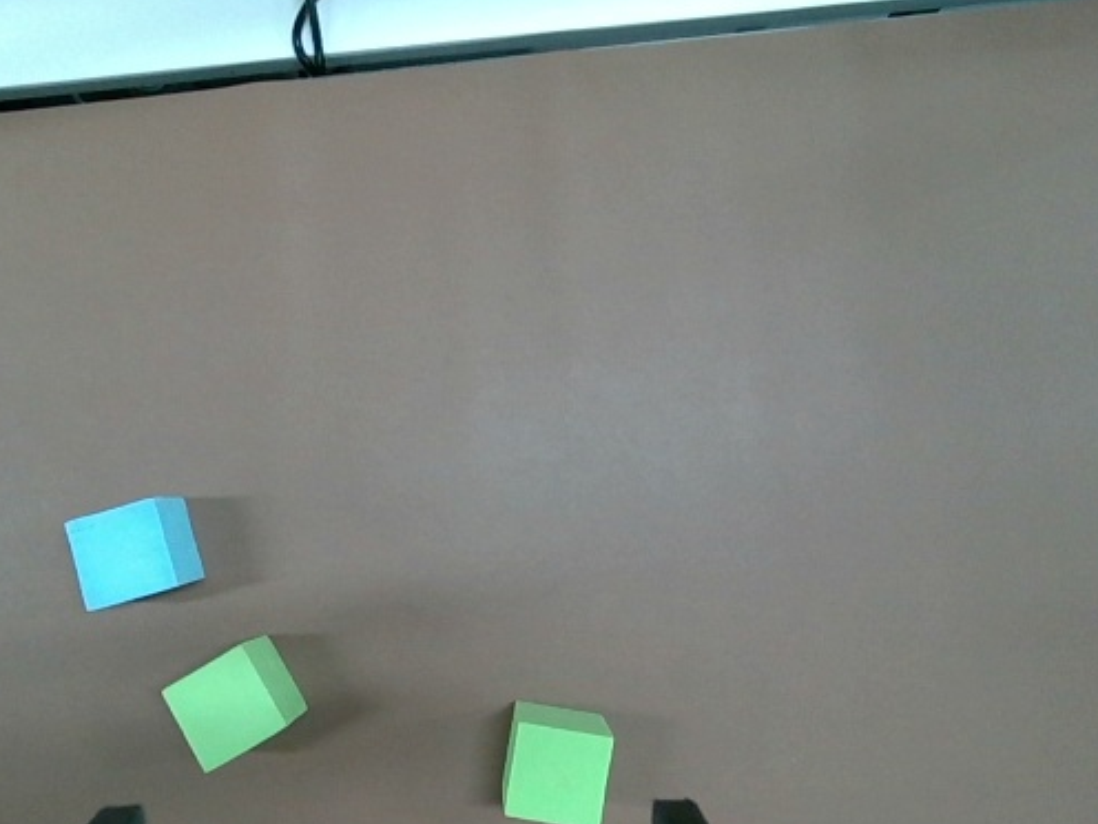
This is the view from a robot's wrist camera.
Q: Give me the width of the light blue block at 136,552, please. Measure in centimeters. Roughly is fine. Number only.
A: 8
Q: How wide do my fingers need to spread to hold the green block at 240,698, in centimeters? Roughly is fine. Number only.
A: 8
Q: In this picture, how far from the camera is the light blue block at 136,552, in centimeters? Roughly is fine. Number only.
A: 53
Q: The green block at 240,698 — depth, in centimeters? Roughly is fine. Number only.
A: 53
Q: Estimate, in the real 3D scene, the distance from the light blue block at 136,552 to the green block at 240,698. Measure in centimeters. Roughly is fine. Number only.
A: 11
